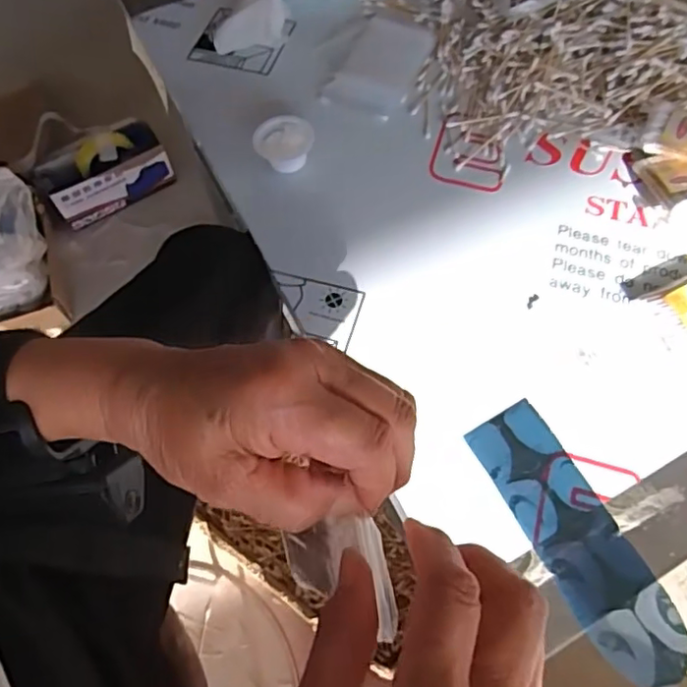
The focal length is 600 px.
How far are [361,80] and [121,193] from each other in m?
0.640

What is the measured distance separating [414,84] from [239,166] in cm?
19.8

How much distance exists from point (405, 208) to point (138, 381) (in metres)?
0.354

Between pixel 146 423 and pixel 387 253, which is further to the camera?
pixel 387 253

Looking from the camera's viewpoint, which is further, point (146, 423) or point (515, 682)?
point (146, 423)

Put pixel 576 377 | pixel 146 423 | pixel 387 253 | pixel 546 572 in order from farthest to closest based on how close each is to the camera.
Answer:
1. pixel 387 253
2. pixel 576 377
3. pixel 546 572
4. pixel 146 423

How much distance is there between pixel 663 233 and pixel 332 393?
0.422 m

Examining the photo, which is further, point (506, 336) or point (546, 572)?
point (506, 336)

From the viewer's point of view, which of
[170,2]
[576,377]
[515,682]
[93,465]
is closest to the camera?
[515,682]

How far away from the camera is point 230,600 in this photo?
83.0cm

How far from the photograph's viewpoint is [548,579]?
1.329 feet

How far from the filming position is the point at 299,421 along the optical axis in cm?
21.4

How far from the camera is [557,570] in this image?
408 millimetres

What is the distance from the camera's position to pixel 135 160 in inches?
40.55

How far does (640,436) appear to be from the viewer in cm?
44.3

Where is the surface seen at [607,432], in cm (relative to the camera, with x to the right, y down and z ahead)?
(19.8, 6.6, 44.5)

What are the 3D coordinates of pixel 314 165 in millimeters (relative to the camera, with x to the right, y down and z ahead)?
(-28, -172, 570)

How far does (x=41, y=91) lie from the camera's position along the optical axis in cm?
124.5

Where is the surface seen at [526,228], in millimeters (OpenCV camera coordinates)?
(163, -102, 520)

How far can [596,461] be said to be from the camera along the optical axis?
0.438 m

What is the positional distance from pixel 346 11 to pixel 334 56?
91 millimetres

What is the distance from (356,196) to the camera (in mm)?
555

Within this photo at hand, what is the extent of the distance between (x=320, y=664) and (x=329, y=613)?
0.056 feet
